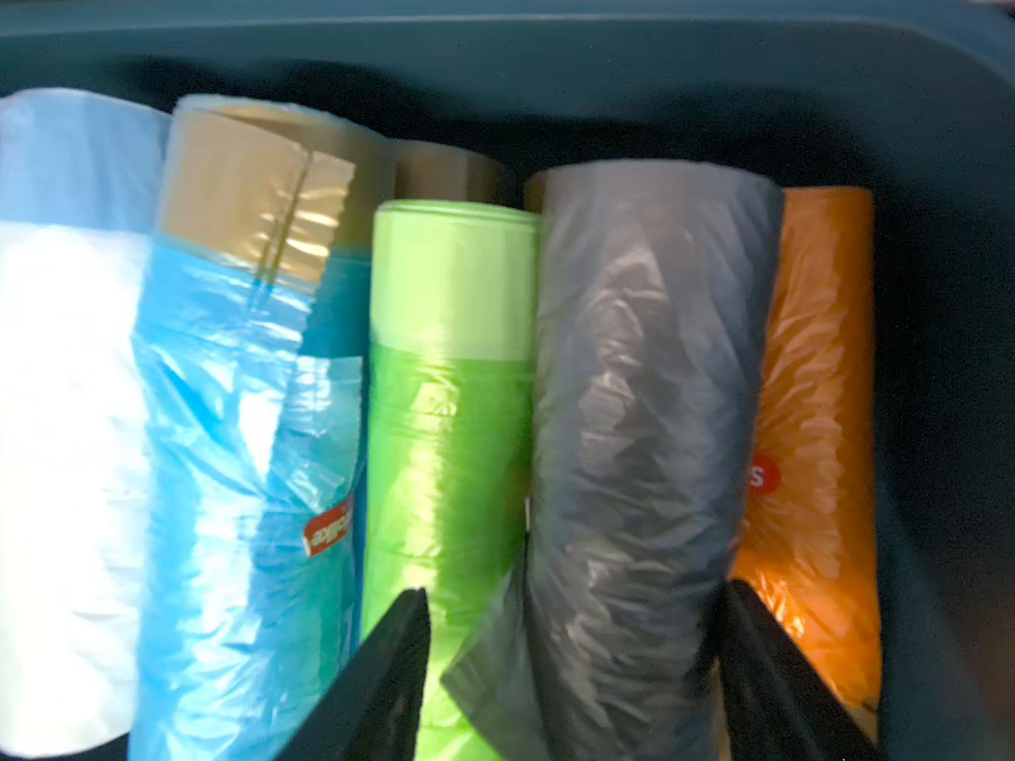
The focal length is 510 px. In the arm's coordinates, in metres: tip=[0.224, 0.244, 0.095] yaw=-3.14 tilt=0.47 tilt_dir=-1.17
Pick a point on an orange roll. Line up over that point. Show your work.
Orange roll: at (809, 531)
Where the gripper would land: (574, 634)
Offset right in the image ≈ 0.051 m
Offset up in the image ≈ 0.008 m
Image right, in the arm's axes = (cos(yaw), sin(yaw)) = (cos(-3.14), sin(-3.14)) = (-1.000, -0.002)
Image up, in the arm's axes = (-sin(yaw), cos(yaw)) = (0.002, -1.000)
Move = offset right × image right + offset up × image up = 0.051 × (-1.000, -0.002) + 0.008 × (0.002, -1.000) = (-0.051, -0.008) m
Goal = tip + move = (0.224, 0.244) + (-0.051, -0.008) = (0.173, 0.236) m
Distance to move = √((-0.051)² + (-0.008)²) = 0.052 m
Lined up before the move (within 0.02 m)? 0.052 ≥ 0.02, so no
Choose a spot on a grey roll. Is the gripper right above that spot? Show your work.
Grey roll: at (577, 681)
Where the gripper would land: (574, 634)
Offset right in the image ≈ 0.001 m
Offset up in the image ≈ -0.004 m
Image right, in the arm's axes = (cos(yaw), sin(yaw)) = (cos(-3.14), sin(-3.14)) = (-1.000, -0.002)
Image up, in the arm's axes = (-sin(yaw), cos(yaw)) = (0.002, -1.000)
Move = offset right × image right + offset up × image up = 0.001 × (-1.000, -0.002) + (-0.004) × (0.002, -1.000) = (-0.001, 0.004) m
Goal = tip + move = (0.224, 0.244) + (-0.001, 0.004) = (0.223, 0.248) m
Distance to move = √((-0.001)² + 0.004²) = 0.004 m
Lined up (within 0.02 m)? 0.004 < 0.02, so yes
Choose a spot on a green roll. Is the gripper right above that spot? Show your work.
Green roll: at (457, 254)
Where the gripper would land: (574, 634)
Offset right in the image ≈ -0.024 m
Offset up in the image ≈ 0.066 m
Image right, in the arm's axes = (cos(yaw), sin(yaw)) = (cos(-3.14), sin(-3.14)) = (-1.000, -0.002)
Image up, in the arm's axes = (-sin(yaw), cos(yaw)) = (0.002, -1.000)
Move = offset right × image right + offset up × image up = -0.024 × (-1.000, -0.002) + 0.066 × (0.002, -1.000) = (0.024, -0.066) m
Goal = tip + move = (0.224, 0.244) + (0.024, -0.066) = (0.248, 0.178) m
Distance to move = √(0.024² + (-0.066)²) = 0.070 m
Lined up (within 0.02 m)? 0.070 ≥ 0.02, so no
